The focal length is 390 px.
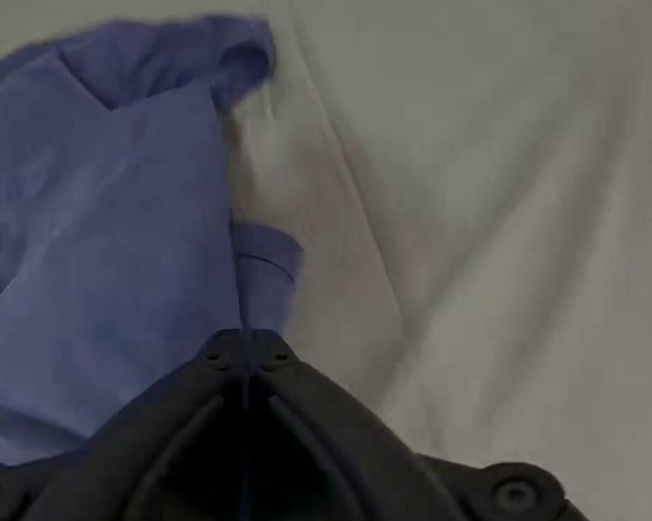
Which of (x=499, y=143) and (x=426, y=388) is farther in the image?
(x=499, y=143)

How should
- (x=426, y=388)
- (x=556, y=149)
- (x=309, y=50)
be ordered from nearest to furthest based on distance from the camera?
(x=426, y=388)
(x=556, y=149)
(x=309, y=50)

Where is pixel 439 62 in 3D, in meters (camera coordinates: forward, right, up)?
(0.250, 0.087, 0.136)

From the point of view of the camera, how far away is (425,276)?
215 millimetres

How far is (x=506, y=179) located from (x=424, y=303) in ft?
0.30

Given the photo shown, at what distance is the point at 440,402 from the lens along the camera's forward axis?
19.9 cm

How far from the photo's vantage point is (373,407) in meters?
0.20

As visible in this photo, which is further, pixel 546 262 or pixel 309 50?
pixel 309 50

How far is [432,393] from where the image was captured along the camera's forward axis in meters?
0.20

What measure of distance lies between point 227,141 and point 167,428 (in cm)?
21.3

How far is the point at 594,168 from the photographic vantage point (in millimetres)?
221

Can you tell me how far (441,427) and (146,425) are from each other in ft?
0.55

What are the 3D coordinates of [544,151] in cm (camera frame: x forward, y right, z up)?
(22.7, 14.5, 6.1)

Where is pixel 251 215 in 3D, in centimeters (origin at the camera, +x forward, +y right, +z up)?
(23.2, -4.5, 2.7)

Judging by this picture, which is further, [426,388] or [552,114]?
[552,114]

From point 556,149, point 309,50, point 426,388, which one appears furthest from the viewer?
point 309,50

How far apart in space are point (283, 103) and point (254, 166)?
5.2cm

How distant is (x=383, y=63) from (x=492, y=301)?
175 millimetres

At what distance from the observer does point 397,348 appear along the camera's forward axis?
0.21m

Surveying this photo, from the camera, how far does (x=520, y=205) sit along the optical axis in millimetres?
220

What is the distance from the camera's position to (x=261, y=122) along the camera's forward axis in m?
0.25

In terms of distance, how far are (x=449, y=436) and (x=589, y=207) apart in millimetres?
157

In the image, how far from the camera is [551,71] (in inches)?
9.43
